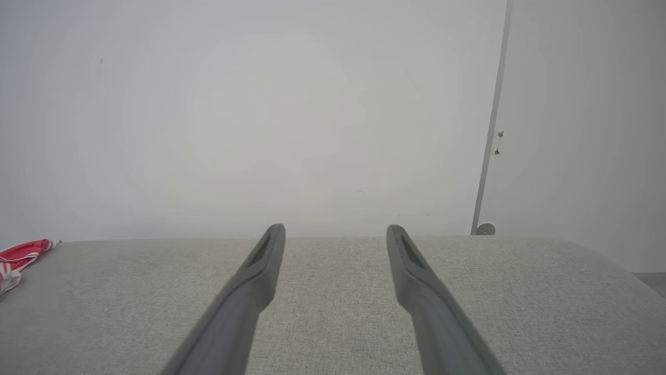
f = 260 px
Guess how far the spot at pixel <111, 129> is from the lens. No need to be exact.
approx. 56 centimeters
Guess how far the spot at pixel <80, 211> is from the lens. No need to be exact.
approx. 65 centimeters
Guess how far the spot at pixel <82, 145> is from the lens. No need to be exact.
approx. 58 centimeters
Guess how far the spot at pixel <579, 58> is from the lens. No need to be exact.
approx. 46 centimeters
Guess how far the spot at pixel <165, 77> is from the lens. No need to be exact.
approx. 51 centimeters
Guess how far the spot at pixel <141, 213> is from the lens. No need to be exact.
approx. 64 centimeters
